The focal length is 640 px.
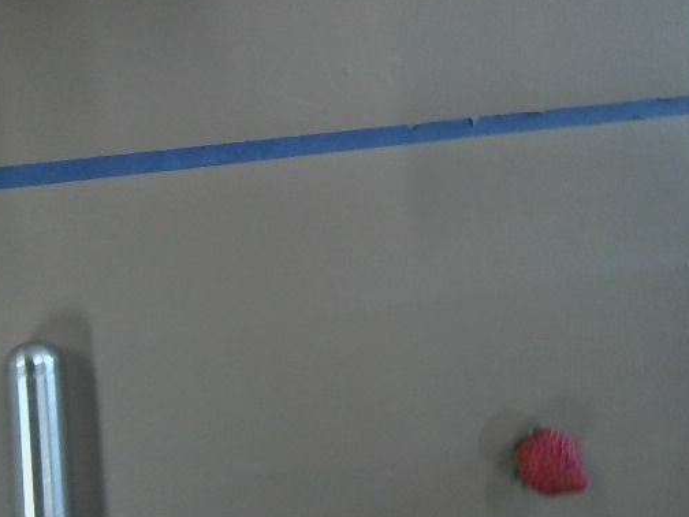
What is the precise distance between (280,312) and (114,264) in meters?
0.08

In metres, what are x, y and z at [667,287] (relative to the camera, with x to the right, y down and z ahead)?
(0.166, 0.015, 0.337)

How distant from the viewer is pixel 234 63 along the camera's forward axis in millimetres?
294

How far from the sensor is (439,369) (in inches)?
12.37

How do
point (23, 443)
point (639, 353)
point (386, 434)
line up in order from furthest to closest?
point (639, 353), point (386, 434), point (23, 443)

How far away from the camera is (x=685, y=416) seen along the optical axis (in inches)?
13.37

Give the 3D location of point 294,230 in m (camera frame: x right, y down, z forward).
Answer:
(-0.024, -0.013, 0.300)

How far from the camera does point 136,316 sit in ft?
0.94

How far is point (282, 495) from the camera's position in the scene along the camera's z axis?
0.30 metres

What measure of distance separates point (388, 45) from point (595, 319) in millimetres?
171

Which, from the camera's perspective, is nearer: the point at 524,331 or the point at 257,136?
the point at 257,136

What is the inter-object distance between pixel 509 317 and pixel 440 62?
5.11 inches

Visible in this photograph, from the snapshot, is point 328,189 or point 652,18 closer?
point 328,189

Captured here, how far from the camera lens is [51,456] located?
0.884 ft

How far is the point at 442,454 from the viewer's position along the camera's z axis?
0.32m

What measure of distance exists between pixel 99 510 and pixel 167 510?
3.1 cm

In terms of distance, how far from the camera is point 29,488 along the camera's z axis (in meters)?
0.27

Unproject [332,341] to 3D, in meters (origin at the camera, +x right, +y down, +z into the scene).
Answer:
(-0.006, 0.040, 0.304)

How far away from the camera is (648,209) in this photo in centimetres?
33.5

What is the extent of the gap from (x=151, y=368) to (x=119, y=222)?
69mm

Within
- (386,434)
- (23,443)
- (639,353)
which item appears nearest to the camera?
(23,443)

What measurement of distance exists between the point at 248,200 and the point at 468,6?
0.470 ft
